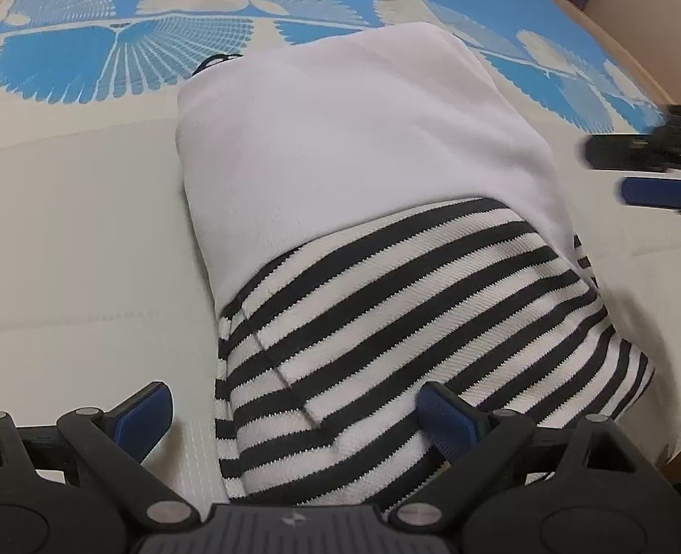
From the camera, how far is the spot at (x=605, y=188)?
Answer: 41.0cm
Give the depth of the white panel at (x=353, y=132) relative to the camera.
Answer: 17.9cm
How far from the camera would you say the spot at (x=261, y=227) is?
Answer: 16.5cm
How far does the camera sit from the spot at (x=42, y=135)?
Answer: 23.7cm
